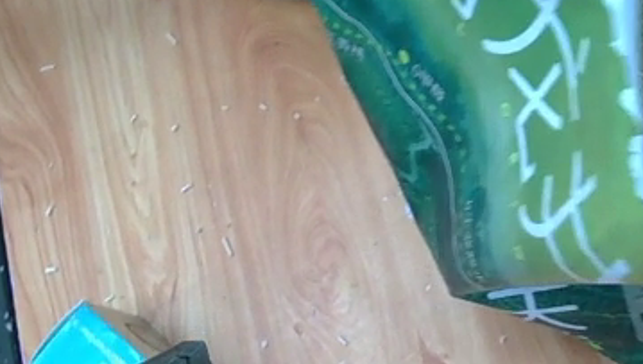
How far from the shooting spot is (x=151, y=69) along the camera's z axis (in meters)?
0.44

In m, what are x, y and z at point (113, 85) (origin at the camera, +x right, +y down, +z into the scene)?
(-0.110, -0.051, 0.445)

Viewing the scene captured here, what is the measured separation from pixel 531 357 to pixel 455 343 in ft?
0.11

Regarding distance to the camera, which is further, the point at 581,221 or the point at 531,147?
the point at 531,147

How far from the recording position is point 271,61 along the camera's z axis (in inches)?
16.45

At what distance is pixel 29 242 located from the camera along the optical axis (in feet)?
1.41

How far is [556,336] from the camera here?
32.5 centimetres

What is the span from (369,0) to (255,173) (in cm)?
18.0

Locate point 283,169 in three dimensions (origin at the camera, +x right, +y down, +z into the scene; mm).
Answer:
(-17, -5, 395)

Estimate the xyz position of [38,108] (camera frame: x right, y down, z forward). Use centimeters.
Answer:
(-15.3, -3.8, 45.6)

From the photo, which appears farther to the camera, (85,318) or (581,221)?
(85,318)

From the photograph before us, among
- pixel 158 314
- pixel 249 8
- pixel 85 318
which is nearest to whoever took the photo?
pixel 85 318

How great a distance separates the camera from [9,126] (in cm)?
45.8

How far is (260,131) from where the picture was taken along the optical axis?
0.41m

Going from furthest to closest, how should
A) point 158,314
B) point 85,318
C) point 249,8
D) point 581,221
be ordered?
point 249,8
point 158,314
point 85,318
point 581,221

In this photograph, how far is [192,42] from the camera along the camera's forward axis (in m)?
0.44

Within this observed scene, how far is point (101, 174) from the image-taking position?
428 millimetres

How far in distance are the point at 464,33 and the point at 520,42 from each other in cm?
2.4

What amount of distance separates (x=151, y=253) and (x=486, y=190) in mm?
239

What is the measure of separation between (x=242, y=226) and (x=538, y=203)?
0.24 m

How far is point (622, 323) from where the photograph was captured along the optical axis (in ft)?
0.86

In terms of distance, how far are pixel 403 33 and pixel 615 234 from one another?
10.8 centimetres
